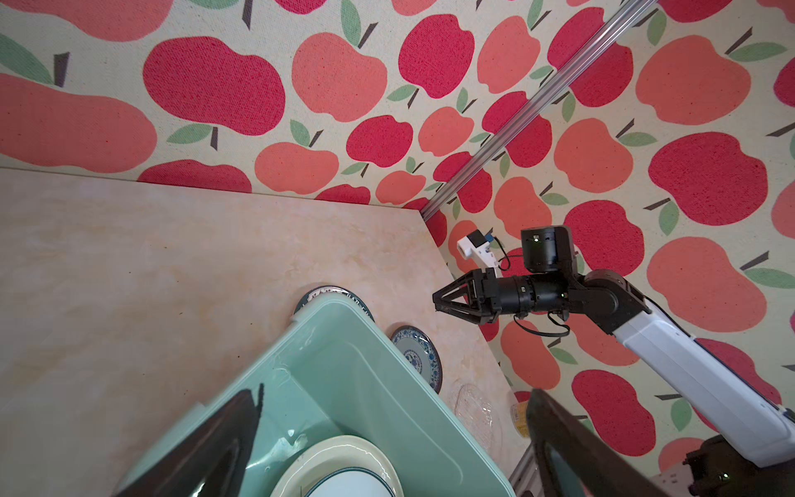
the round white plate seen at (354, 482) approach depth from the jaw tips - 136 mm
required lateral move for the round white plate seen at (354, 482) - left
